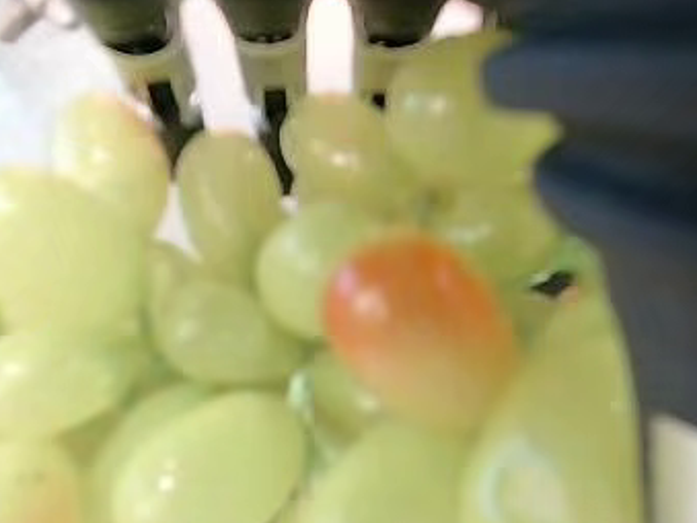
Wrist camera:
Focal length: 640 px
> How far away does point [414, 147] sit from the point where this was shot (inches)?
Approx. 4.0 inches.
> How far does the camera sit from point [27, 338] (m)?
Approx. 0.095 meters.
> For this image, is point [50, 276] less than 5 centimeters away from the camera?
No.
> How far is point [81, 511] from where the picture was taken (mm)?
Approx. 92 millimeters.
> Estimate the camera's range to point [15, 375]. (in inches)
Approx. 3.6 inches.
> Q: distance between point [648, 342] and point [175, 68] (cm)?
Approx. 8.7 centimeters.
